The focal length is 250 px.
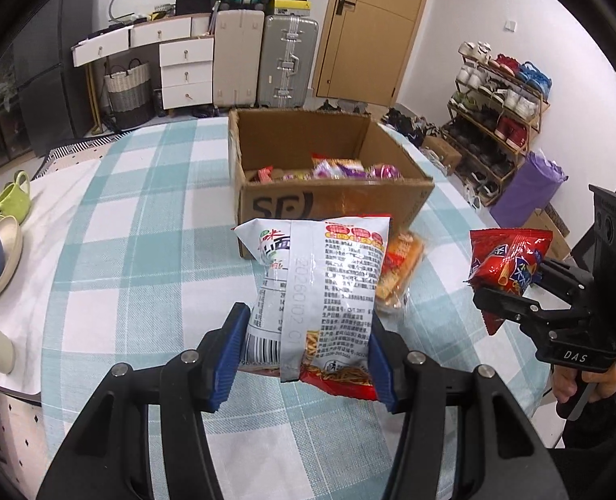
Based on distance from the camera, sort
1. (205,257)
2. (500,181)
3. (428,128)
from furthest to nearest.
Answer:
(428,128) > (500,181) > (205,257)

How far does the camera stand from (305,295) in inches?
3.99

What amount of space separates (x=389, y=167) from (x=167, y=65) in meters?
1.83

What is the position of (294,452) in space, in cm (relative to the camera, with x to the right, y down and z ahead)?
(-1.2, 19.9, 18.3)

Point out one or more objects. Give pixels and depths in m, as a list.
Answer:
- white printed noodle-snack bag [314, 290]: 0.102 m
- shipping box [330, 193]: 0.254 m
- teal-and-white checked tablecloth [128, 234]: 0.299 m

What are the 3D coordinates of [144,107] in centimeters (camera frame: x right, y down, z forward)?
(-128.4, -112.3, 140.6)

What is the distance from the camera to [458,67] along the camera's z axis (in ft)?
5.75

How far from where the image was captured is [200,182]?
15.44 inches

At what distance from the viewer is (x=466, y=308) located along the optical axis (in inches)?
12.85

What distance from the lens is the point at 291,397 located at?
0.22 metres

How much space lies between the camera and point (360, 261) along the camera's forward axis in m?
0.11

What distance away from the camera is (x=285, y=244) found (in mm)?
112

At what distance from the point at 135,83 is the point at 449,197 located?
207.7cm

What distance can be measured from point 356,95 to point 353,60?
0.50 m

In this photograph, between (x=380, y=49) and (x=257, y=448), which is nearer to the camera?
(x=257, y=448)

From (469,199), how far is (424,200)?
4.393ft

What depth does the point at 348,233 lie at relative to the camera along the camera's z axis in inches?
4.70

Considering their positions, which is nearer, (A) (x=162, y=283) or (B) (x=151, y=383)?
(B) (x=151, y=383)
